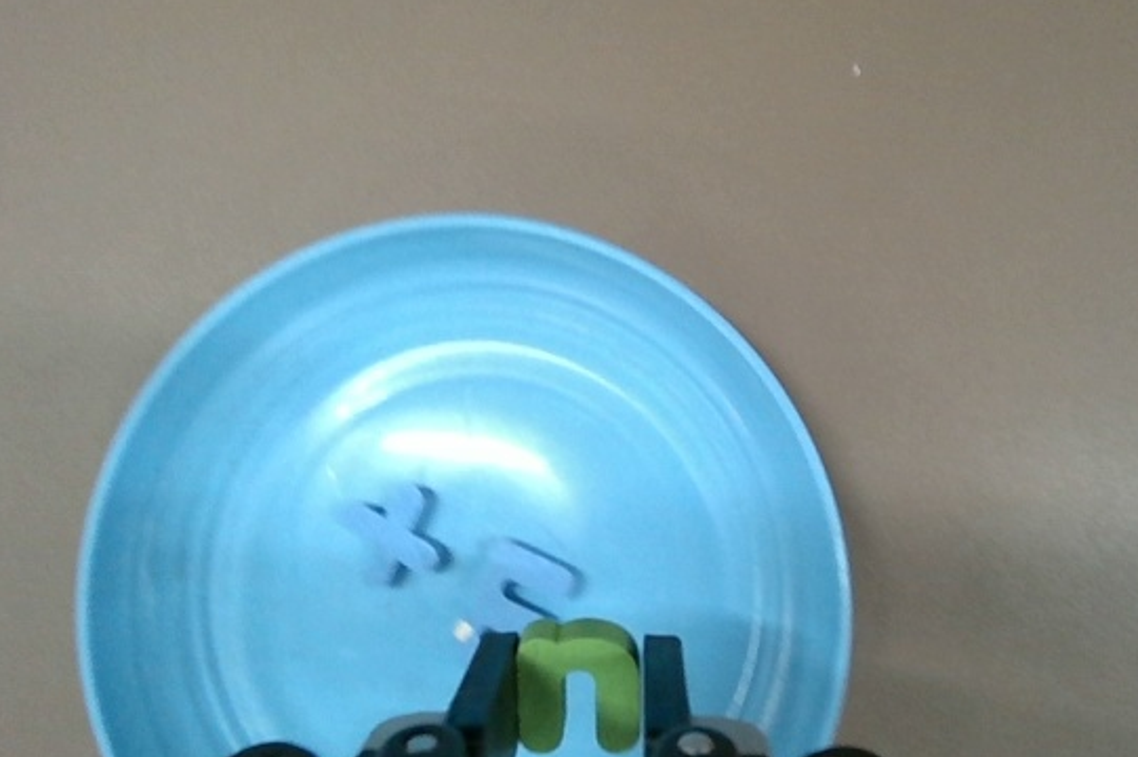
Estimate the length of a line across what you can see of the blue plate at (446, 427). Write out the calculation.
Actual size ~ 19.2 cm
Opposite edges: (88, 522), (825, 476)
Size in the image = sqrt((825 - 88)**2 + (522 - 476)**2) = 738 px
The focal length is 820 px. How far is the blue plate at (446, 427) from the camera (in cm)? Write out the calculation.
Depth = focal length * actual size / size in the image = 820 * 19.2 / 738 = 21.3 cm
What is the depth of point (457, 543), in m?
0.227
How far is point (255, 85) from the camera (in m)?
0.247
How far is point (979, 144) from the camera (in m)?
0.231
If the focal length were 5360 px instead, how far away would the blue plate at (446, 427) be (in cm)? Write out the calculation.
Depth = focal length * actual size / size in the image = 5360 * 19.2 / 738 = 139.4 cm
